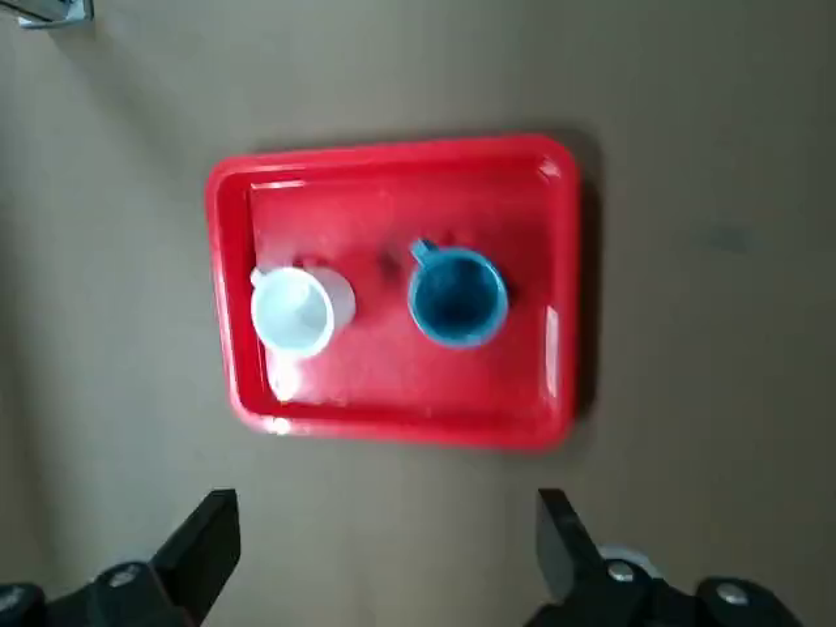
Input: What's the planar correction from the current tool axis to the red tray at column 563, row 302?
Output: Move 12.5 centimeters to the right and 3.5 centimeters up.
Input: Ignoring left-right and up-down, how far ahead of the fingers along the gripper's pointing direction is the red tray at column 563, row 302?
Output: That'd be 26.4 centimeters.
